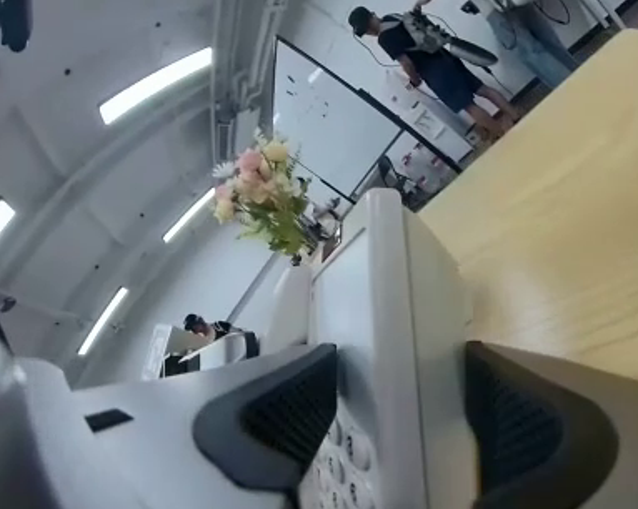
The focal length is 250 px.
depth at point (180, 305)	517.2 cm
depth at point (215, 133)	368.4 cm
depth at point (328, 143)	177.1 cm
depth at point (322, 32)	251.4 cm
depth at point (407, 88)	232.4 cm
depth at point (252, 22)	266.3 cm
